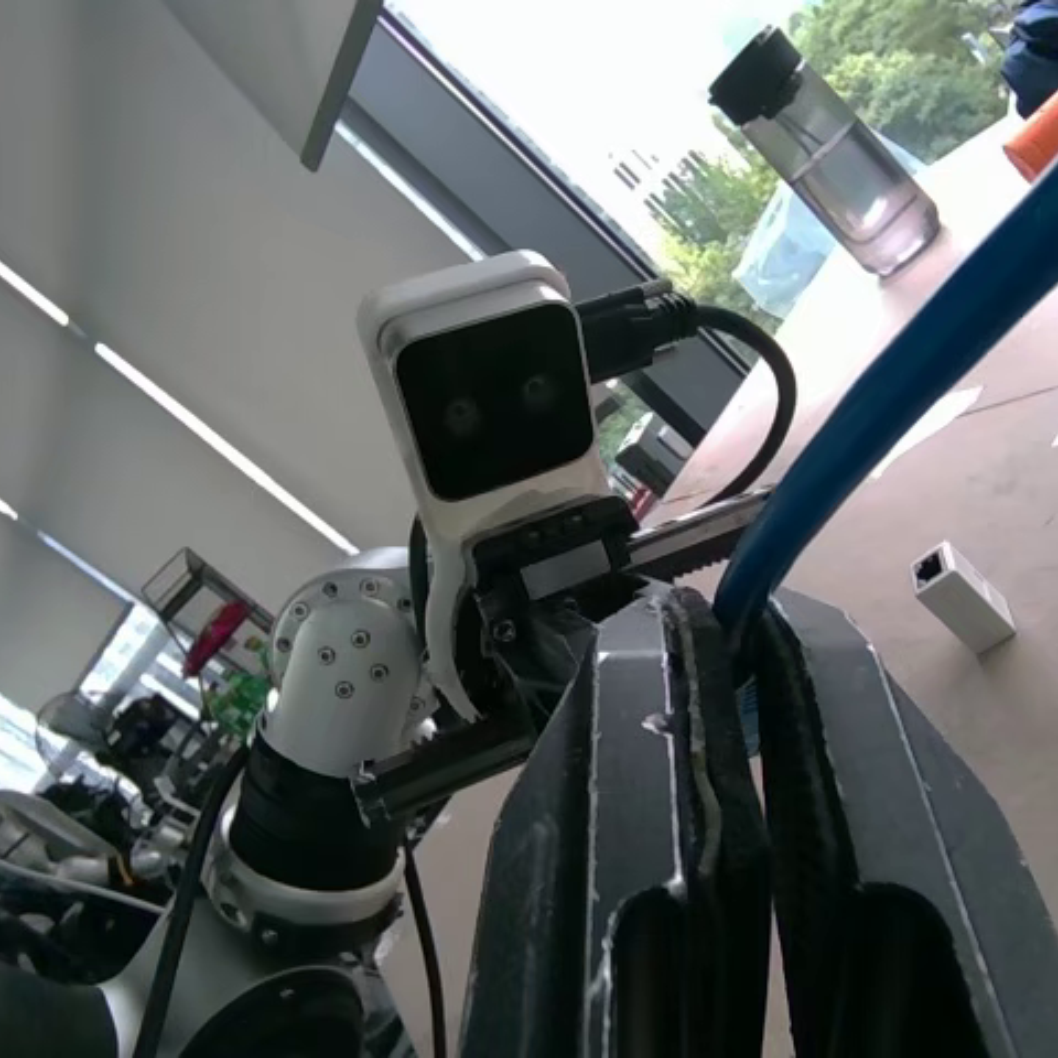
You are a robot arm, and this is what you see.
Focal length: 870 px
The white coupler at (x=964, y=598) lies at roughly 11.6 in from the camera.
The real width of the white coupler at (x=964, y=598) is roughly 0.8 in.
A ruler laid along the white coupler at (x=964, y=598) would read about 1.6 in.
